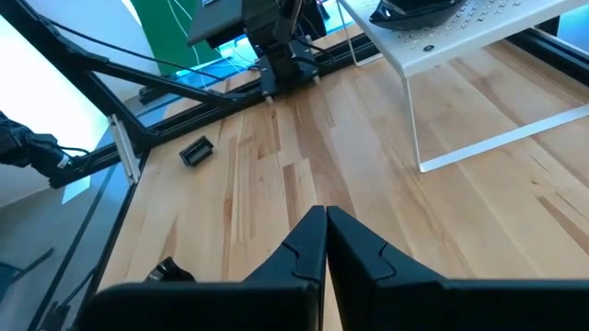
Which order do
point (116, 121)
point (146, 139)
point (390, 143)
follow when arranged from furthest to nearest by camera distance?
point (146, 139) → point (116, 121) → point (390, 143)

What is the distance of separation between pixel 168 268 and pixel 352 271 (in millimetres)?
364

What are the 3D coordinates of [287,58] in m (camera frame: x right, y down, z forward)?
(-0.024, -0.217, 0.600)

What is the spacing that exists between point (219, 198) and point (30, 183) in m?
3.219

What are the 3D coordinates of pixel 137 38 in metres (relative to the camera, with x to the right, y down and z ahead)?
(-1.648, -1.297, 2.997)

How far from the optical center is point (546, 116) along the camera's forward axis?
358 millimetres

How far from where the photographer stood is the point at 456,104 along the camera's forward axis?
1.399 feet

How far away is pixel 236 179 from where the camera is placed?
1.637ft

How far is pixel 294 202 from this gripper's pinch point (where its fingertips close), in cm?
31.2

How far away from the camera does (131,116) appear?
63.9 centimetres

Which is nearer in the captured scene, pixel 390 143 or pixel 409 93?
pixel 409 93

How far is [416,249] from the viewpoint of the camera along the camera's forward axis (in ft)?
1.021

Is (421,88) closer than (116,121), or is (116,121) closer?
(421,88)

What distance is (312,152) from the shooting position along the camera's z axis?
475 mm

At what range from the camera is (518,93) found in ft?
1.307

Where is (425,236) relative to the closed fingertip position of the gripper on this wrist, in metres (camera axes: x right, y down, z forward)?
(0.124, 0.057, 0.207)

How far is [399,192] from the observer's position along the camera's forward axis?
36.5cm

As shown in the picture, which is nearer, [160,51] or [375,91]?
[375,91]

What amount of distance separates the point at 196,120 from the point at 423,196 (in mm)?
506

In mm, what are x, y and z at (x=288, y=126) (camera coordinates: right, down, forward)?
(-20, -72, 547)

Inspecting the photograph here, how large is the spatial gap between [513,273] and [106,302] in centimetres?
32.5

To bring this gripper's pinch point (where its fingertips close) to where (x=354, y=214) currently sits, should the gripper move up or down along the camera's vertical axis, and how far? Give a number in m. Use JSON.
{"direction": "down", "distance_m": 0.042}

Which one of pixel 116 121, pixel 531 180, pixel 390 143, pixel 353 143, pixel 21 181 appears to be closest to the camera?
pixel 531 180

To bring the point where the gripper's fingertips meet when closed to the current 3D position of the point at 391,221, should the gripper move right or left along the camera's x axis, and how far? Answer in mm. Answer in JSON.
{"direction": "right", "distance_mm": 96}

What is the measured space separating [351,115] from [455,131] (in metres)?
0.165

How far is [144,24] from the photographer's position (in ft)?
9.501

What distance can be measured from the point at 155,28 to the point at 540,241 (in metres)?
3.403
